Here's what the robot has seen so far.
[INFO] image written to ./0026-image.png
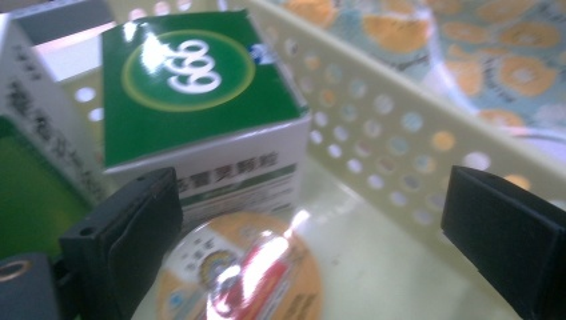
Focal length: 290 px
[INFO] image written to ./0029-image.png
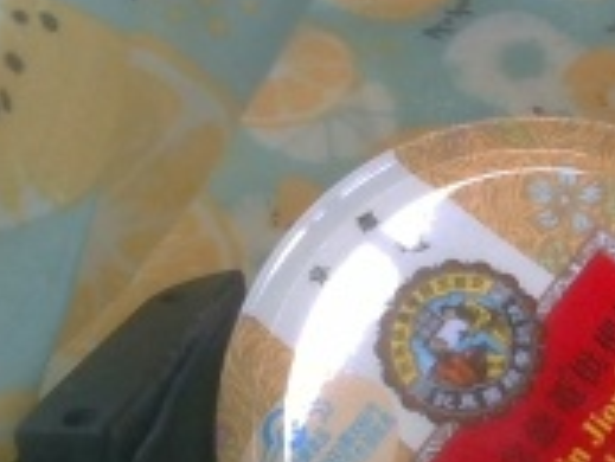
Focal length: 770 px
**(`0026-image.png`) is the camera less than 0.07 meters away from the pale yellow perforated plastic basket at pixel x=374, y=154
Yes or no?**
No

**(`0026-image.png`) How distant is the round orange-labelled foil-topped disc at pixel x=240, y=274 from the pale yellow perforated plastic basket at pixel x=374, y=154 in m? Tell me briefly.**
0.090 meters or so.

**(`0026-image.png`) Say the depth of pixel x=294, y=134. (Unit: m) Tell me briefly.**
Approximately 0.117 meters.

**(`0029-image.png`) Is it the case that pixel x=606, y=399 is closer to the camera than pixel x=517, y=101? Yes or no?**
Yes

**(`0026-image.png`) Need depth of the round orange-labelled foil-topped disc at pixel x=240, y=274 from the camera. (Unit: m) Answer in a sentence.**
It's 0.127 meters away.

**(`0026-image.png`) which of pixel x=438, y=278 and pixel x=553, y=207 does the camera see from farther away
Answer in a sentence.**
It would be pixel x=438, y=278.

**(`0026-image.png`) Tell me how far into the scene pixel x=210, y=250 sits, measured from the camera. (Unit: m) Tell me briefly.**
0.132 meters from the camera.

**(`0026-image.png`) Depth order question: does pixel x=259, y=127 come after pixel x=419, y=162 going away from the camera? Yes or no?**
No

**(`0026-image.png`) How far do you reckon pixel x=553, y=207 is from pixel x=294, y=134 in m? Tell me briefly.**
Around 0.080 meters, point to point.

